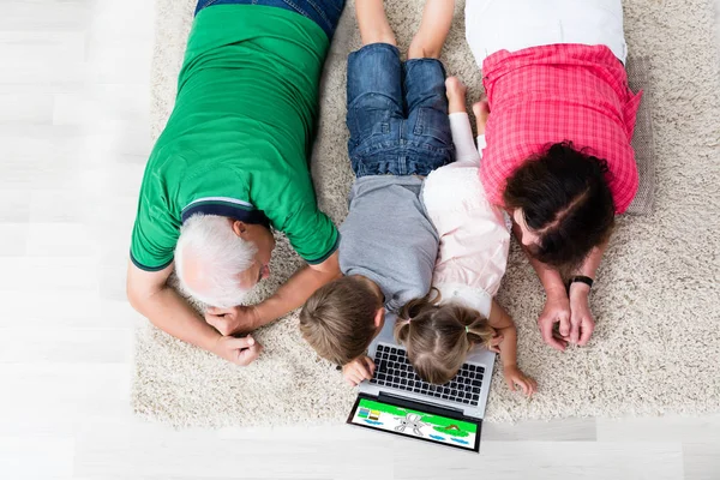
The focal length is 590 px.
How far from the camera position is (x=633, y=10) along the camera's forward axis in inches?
53.4

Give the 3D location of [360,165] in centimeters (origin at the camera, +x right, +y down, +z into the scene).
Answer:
(0, -16, 125)

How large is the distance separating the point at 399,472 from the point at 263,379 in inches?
13.3

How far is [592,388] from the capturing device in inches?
46.7

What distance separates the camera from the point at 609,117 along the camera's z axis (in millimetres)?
1039

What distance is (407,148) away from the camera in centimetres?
120

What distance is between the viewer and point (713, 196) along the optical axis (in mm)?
1247

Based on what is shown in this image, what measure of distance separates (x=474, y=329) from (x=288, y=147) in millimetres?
479

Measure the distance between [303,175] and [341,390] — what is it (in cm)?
45

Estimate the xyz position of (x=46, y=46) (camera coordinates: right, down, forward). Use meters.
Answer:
(-0.78, -0.48, 1.47)

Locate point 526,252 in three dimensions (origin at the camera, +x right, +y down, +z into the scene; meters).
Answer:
(0.35, 0.03, 1.26)

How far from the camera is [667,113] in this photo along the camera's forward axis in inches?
50.9

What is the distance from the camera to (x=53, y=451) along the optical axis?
1255mm

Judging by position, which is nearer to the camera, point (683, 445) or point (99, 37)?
point (683, 445)

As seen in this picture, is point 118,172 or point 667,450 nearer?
point 667,450

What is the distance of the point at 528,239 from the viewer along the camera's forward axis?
98 cm

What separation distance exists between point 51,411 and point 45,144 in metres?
0.62

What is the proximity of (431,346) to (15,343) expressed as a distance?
36.9 inches

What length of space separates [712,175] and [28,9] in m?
1.67

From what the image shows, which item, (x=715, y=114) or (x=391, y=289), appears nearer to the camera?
(x=391, y=289)

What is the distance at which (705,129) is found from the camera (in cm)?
128
